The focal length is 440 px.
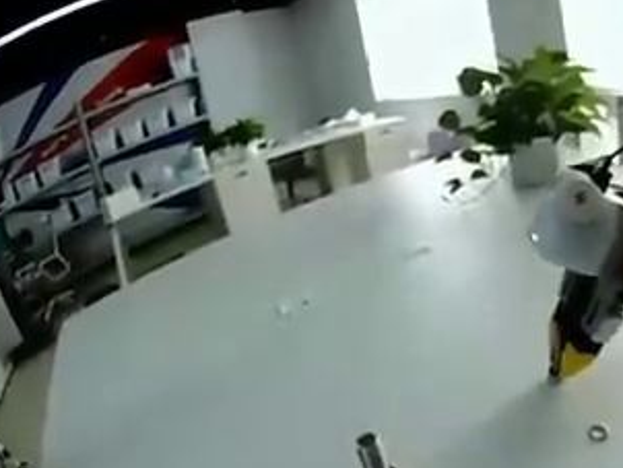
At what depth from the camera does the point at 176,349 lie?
0.681 meters

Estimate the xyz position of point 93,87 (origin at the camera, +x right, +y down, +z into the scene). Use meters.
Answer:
(-2.853, -2.021, 4.987)

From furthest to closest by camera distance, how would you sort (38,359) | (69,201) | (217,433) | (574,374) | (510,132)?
(69,201) → (38,359) → (510,132) → (217,433) → (574,374)

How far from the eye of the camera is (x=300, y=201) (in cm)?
437.3

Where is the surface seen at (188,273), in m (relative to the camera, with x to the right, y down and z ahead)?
(-0.301, 0.084, 1.042)

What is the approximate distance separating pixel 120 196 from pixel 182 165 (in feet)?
2.514

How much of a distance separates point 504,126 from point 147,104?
513.0 cm

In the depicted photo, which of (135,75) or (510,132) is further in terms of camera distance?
(135,75)

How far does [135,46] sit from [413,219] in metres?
5.517

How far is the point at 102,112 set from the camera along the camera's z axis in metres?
4.974

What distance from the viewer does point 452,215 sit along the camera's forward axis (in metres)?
0.902

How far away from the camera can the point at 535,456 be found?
0.295 m

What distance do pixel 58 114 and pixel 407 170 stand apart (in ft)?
16.908

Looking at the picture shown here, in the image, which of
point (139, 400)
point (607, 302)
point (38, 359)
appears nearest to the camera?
point (607, 302)

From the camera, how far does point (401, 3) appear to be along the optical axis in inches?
149.89

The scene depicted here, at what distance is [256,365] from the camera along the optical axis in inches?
22.09

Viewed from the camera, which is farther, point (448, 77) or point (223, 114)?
point (223, 114)

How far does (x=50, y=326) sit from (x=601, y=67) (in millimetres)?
4755

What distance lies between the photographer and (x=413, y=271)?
2.291 ft

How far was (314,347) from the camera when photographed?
0.565 m

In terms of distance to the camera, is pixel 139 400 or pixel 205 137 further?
pixel 205 137

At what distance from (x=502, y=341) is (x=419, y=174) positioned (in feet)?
3.094

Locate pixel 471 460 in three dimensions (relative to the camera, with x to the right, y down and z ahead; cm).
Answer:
(13.2, 18.9, 31.5)
